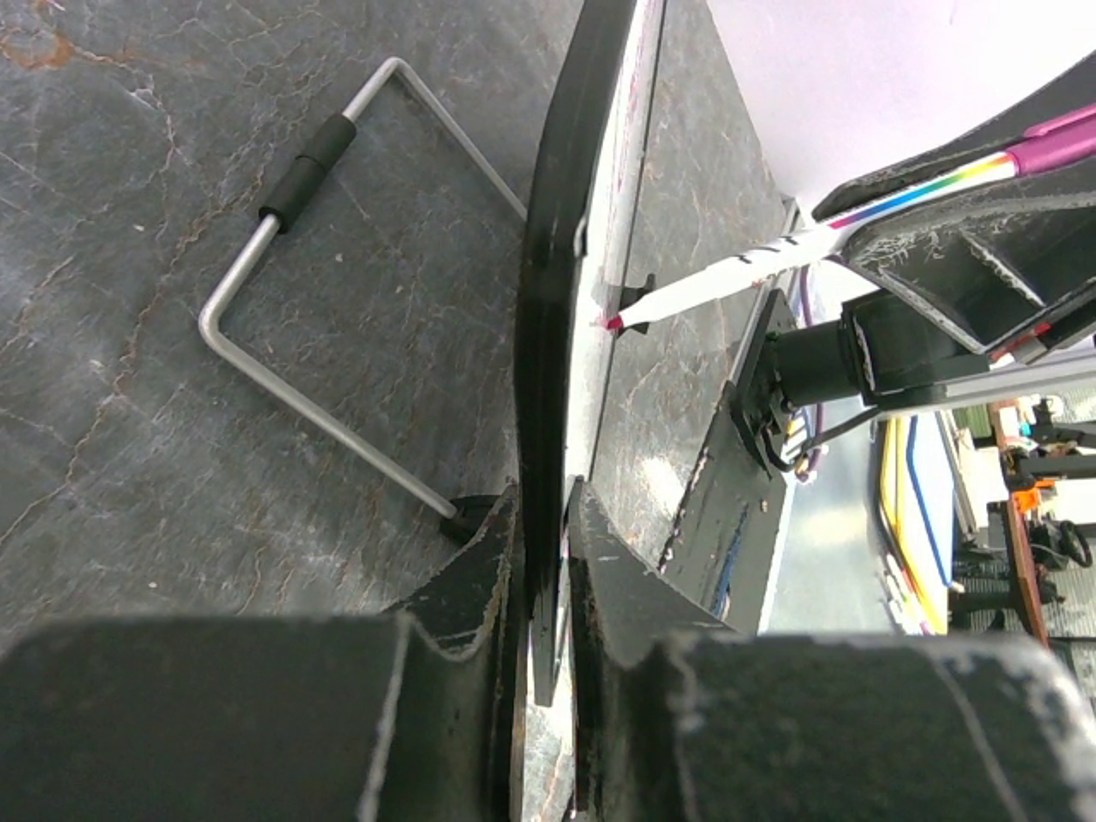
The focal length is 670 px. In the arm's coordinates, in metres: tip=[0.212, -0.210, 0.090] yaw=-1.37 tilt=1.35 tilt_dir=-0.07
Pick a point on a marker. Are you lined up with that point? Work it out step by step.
Marker: at (1059, 141)
Where the gripper would land if lowered straight down: (326, 543)
Offset right in the image ≈ 0.102 m
Offset up in the image ≈ 0.108 m
Image right, in the arm's axes = (cos(yaw), sin(yaw)) = (cos(-1.37), sin(-1.37)) = (0.199, -0.980)
Image up, in the arm's axes = (-sin(yaw), cos(yaw)) = (0.980, 0.199)
Move = offset right × image right + offset up × image up = 0.102 × (0.199, -0.980) + 0.108 × (0.980, 0.199) = (0.126, -0.078) m
New position = tip + move = (0.212, -0.210) + (0.126, -0.078) = (0.338, -0.288) m
Distance to move = √(0.126² + (-0.078)²) = 0.148 m
Lined up (within 0.02 m)? 0.148 ≥ 0.02, so no
